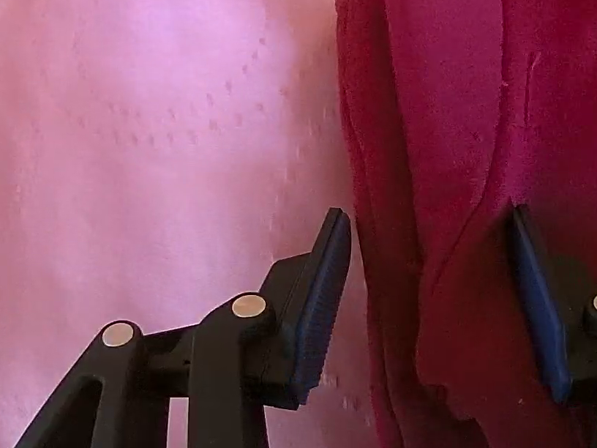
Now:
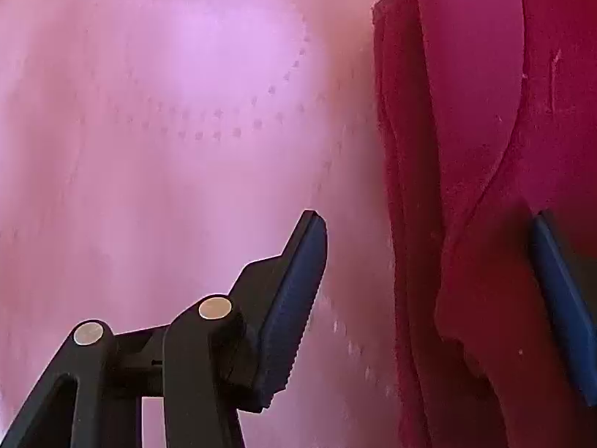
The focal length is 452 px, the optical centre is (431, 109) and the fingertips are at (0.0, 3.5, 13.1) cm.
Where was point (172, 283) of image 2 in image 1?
[131, 303]
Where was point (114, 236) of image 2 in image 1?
[68, 253]
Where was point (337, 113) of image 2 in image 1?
[300, 110]
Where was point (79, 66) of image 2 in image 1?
[30, 67]
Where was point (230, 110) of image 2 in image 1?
[185, 109]
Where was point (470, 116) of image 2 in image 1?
[443, 110]
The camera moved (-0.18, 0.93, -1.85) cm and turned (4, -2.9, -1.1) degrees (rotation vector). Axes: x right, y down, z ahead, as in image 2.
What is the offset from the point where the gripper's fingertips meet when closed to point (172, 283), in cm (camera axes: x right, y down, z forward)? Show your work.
Match in image 1: (131, 303)
Lens distortion: too large to triangulate
Depth ≈ 13.2 cm
Right of the camera ≈ -9.2 cm
Down from the camera ≈ 6.2 cm
From the fingertips = (right, down, depth) - fingertips = (-9.2, 6.2, 13.2) - (0.0, 3.5, 13.1) = (-9.2, 2.7, 0.1) cm
Would the fingertips close on that exact spot? no
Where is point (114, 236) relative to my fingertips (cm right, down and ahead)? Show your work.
Match in image 1: (68, 253)
Lens distortion: too large to triangulate
Depth ≈ 13.8 cm
Right of the camera ≈ -12.3 cm
Down from the camera ≈ 4.9 cm
From the fingertips = (right, down, depth) - fingertips = (-12.3, 4.9, 13.8) - (0.0, 3.5, 13.1) = (-12.3, 1.4, 0.7) cm
Would the fingertips close on that exact spot? no
